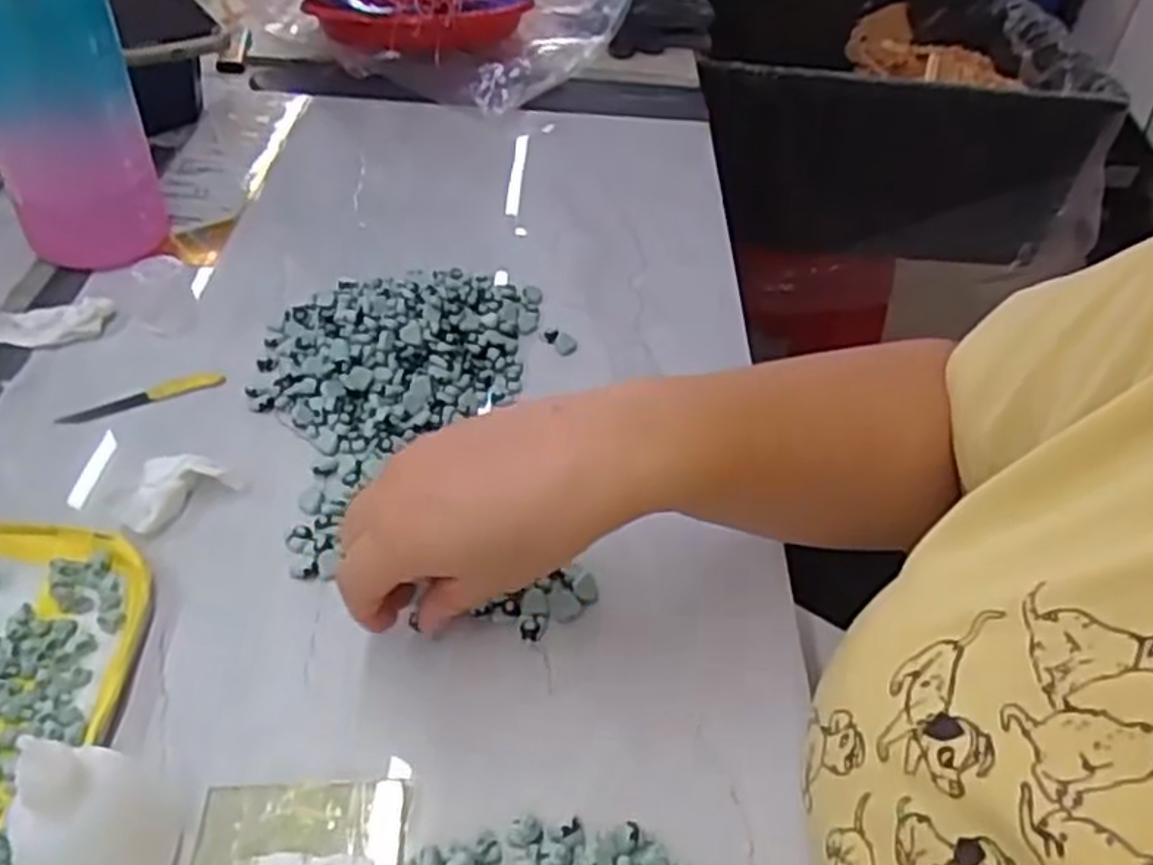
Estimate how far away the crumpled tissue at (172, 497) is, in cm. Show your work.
Edge pixels: (122, 526), (227, 469)
True size: about 5.5 cm
Apparent size = sqrt((227 - 122)^2 + (526 - 469)^2) = 119 px
Focal length: about 920 px
Depth = focal length * true size / apparent size = 920 * 5.5 / 119 = 42.5 cm
